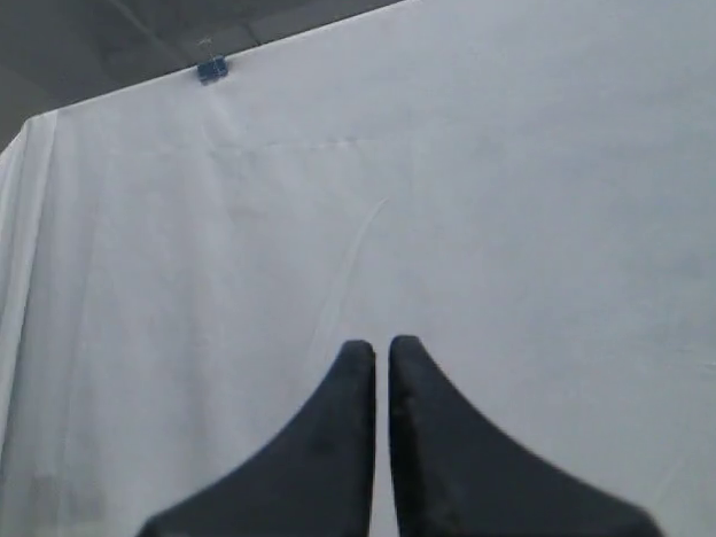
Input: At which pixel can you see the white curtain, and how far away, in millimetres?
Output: x=511, y=202, 733 millimetres
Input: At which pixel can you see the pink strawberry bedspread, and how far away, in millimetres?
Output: not in frame
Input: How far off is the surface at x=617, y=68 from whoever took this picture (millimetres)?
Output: 738
